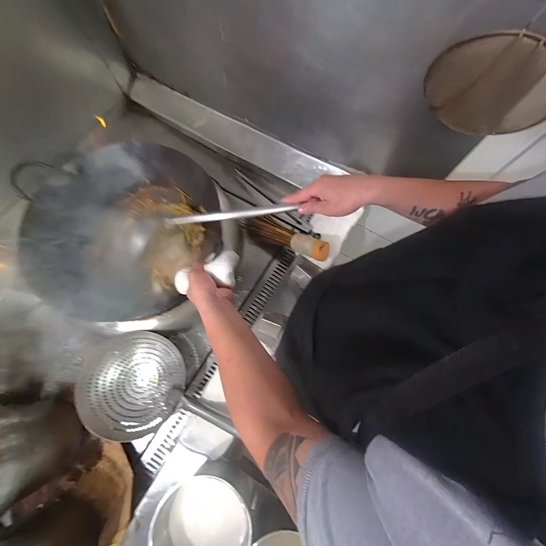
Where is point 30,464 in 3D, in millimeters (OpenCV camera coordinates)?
(-500, 397, 544)

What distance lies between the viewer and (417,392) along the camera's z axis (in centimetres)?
17.5

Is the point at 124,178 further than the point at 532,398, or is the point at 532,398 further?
the point at 124,178

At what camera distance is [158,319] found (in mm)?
654

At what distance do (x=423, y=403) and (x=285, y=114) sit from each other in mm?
736

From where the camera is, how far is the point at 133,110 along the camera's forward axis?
96.7 cm

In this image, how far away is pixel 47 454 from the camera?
0.581 m

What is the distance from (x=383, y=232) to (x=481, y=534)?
0.915 metres

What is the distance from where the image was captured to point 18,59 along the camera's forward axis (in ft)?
2.881

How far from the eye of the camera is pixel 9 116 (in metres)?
1.015

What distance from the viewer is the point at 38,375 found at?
0.663 metres

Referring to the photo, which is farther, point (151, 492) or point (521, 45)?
point (151, 492)

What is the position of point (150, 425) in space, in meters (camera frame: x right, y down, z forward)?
(-0.292, 0.366, 0.621)

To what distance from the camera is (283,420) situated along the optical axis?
302 millimetres

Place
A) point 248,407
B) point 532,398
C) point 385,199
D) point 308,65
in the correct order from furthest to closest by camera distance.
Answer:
point 308,65
point 385,199
point 248,407
point 532,398

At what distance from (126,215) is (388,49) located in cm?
69.3

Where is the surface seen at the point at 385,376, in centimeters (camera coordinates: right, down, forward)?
(9.3, 8.5, 20.5)

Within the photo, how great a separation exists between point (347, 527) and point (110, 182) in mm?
815

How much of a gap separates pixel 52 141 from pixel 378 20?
131.9 centimetres

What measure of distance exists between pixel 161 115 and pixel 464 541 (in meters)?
1.117

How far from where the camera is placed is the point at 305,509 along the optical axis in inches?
8.39

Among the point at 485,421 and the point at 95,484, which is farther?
the point at 95,484

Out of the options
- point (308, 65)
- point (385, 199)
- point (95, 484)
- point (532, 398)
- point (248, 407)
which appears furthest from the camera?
point (95, 484)
